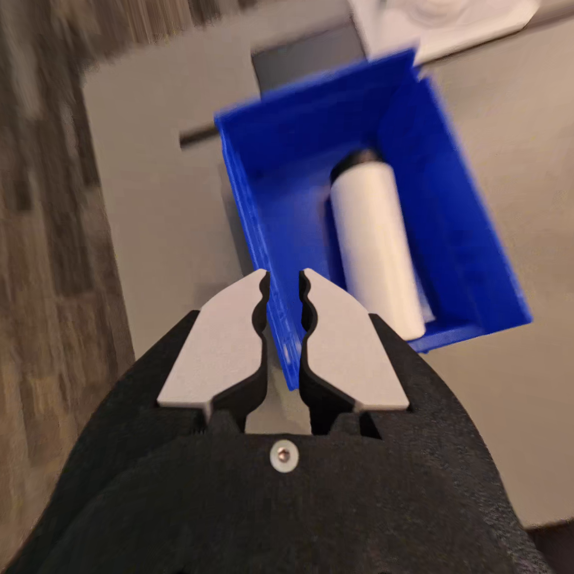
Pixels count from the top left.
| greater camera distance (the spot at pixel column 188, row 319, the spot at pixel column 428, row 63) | spot at pixel column 428, row 63 |
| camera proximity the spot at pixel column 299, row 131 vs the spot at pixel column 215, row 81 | spot at pixel column 299, row 131 |
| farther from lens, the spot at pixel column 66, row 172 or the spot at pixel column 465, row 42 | spot at pixel column 66, row 172 |
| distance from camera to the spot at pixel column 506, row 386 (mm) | 288 |
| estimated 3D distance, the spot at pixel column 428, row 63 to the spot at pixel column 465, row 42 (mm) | 51 |
